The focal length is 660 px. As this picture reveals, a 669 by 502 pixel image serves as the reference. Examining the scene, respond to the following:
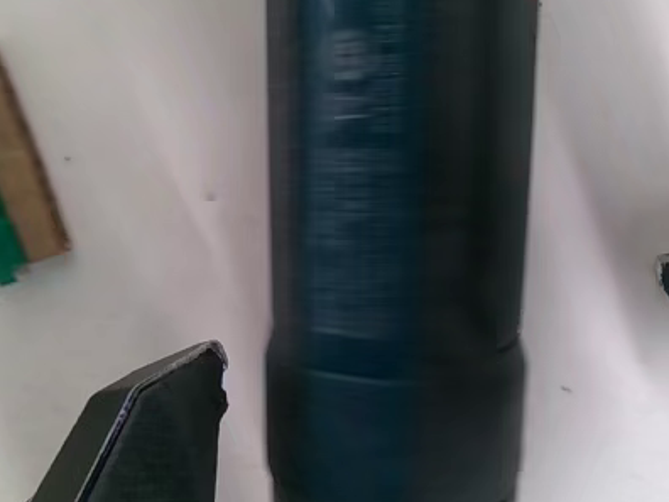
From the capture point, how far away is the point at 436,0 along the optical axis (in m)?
0.081

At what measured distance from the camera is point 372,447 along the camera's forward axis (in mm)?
83

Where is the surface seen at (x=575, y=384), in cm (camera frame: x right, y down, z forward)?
(4.2, 2.3, 10.9)

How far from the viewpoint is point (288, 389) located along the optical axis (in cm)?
8.9

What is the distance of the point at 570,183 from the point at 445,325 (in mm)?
41

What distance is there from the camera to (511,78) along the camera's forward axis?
0.086 metres

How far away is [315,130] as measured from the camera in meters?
0.080

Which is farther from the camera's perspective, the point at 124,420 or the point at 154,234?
the point at 154,234

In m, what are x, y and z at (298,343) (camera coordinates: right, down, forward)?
(-0.005, 0.012, 0.087)

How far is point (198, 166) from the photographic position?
12.1 cm

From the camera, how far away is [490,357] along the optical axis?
0.085m

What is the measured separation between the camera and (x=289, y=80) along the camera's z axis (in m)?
0.082

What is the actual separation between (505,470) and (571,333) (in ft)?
0.097

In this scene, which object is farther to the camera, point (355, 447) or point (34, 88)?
point (34, 88)

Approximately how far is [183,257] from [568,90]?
7.4 centimetres

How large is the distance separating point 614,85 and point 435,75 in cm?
3.8

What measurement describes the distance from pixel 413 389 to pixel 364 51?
0.042m

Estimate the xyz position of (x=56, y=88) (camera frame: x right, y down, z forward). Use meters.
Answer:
(-0.052, -0.031, 0.130)

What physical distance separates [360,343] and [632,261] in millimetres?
53

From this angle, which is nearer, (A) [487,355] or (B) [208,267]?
(A) [487,355]

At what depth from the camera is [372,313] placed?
0.264ft
